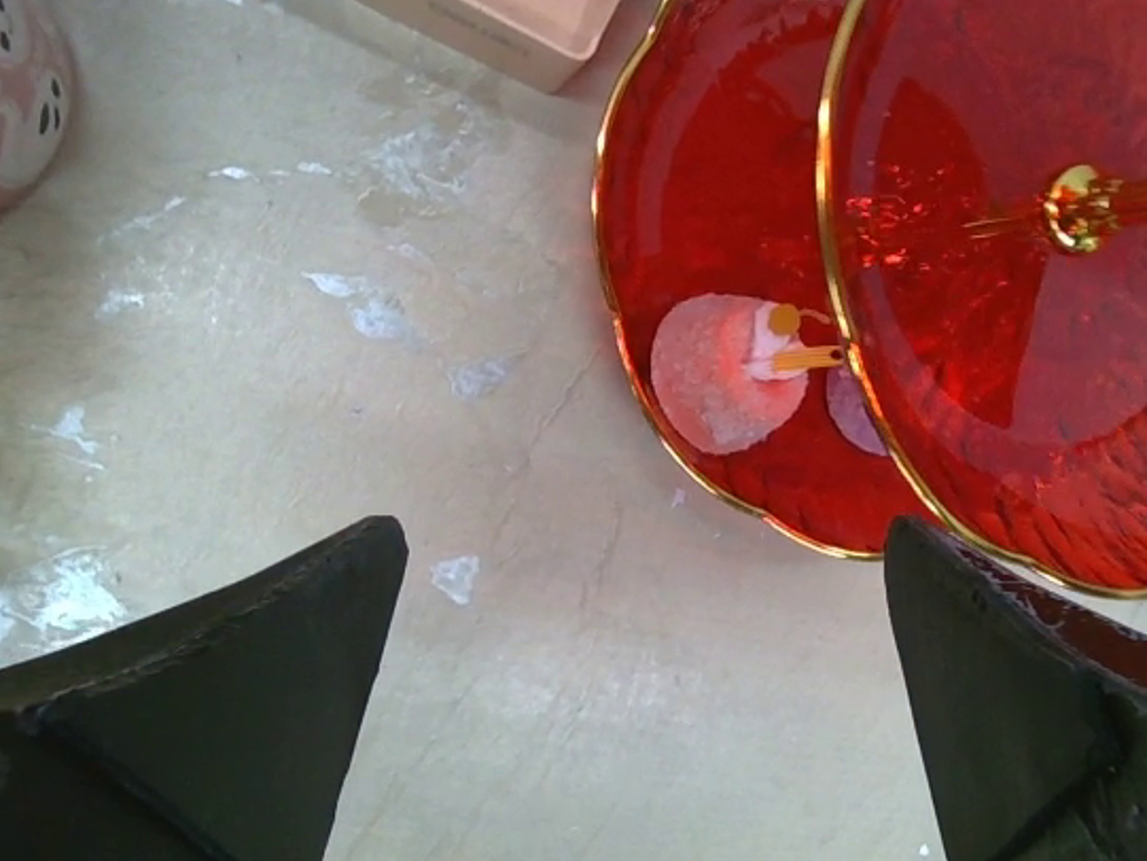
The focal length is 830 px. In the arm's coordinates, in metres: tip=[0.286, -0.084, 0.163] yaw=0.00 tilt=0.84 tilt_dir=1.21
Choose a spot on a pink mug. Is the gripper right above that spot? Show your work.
Pink mug: at (32, 49)
Going straight down, the gripper lands at: (500, 443)
Offset right in the image: about -0.119 m
Offset up in the image: about 0.107 m
Image right, in the arm's axes = (cos(yaw), sin(yaw)) = (cos(0.00), sin(0.00)) = (1.000, 0.000)
Image up, in the arm's axes = (-sin(yaw), cos(yaw)) = (0.000, 1.000)
Move = offset right * image right + offset up * image up = -0.119 * (1.000, 0.000) + 0.107 * (0.000, 1.000) = (-0.119, 0.107) m
Target = tip + move = (0.286, -0.084) + (-0.119, 0.107) = (0.167, 0.023) m
Length of the move = sqrt((-0.119)^2 + 0.107^2) = 0.160 m
Lined up (within 0.02 m)? 0.160 >= 0.02, so no
